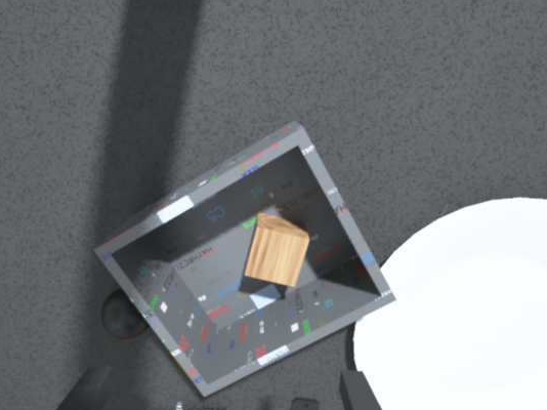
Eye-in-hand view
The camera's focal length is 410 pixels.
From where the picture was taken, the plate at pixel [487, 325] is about 34 cm away.
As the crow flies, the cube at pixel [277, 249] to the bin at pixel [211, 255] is 7 cm.
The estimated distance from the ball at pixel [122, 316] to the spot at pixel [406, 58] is 27 cm.
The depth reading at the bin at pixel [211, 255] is 32 cm.
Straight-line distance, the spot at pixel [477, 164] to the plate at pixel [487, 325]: 14 cm.
